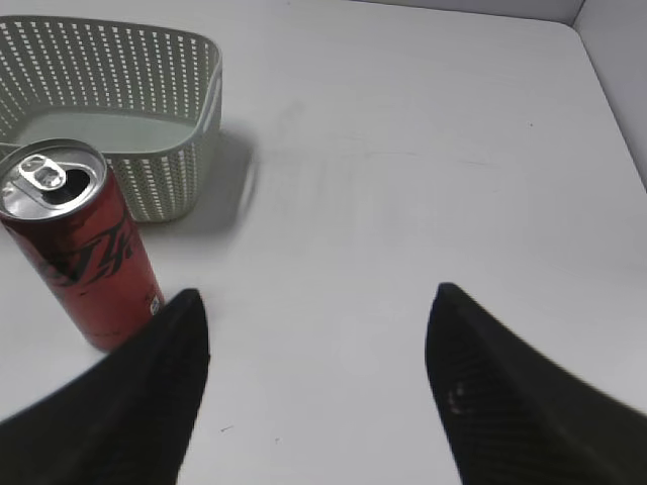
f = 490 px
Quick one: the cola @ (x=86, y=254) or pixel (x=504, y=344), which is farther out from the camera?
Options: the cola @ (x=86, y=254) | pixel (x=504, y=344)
the cola @ (x=86, y=254)
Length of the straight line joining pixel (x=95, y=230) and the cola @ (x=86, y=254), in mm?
14 millimeters
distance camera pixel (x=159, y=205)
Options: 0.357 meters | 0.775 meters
0.357 meters
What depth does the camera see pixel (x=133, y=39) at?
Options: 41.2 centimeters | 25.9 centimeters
41.2 centimeters
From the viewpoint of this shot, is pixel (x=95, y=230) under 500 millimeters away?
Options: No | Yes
Yes
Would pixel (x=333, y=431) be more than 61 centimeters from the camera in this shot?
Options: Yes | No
No
